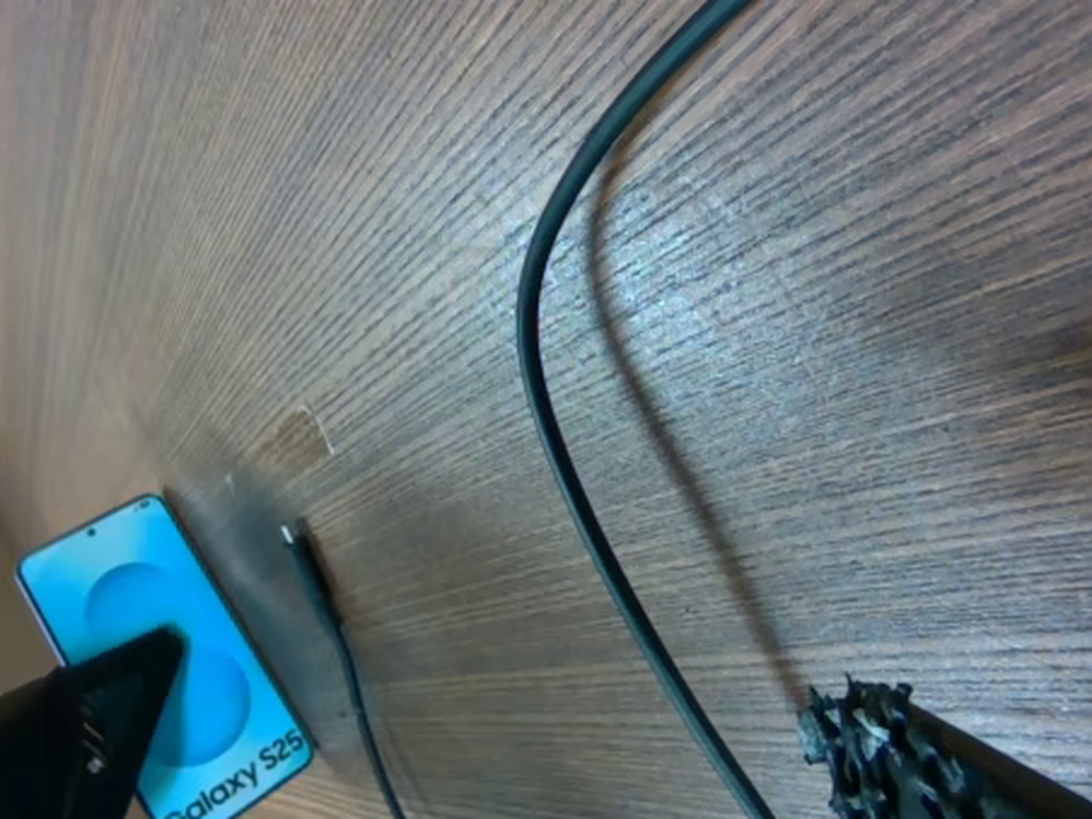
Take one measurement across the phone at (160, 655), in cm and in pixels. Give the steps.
True size: about 14.0 cm
Edges: (88, 524), (245, 809)
Apparent size = sqrt((245 - 88)^2 + (809 - 524)^2) = 325 px
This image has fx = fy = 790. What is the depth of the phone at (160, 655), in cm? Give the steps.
Distance from the camera = focal length * true size / apparent size = 790 * 14.0 / 325 = 34.0 cm
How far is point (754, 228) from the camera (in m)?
0.114
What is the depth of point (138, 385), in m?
0.341
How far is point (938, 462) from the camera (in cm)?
10.6
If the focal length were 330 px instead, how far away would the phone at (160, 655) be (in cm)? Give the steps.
Distance from the camera = focal length * true size / apparent size = 330 * 14.0 / 325 = 14.2 cm
